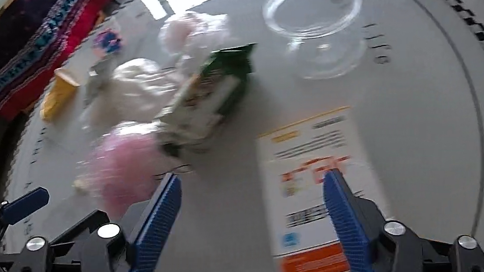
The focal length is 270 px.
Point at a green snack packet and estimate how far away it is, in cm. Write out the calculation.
Pixel: (212, 92)
Endpoints: (163, 146), (254, 45)
Span in the image = √((254 − 163)² + (146 − 45)²) = 136 px
Actual span ≈ 10.9 cm
Depth = focal length × actual span / span in the image = 270 × 10.9 / 136 = 21.6 cm
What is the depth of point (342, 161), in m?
0.157
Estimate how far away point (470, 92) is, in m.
0.165
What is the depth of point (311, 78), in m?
0.232
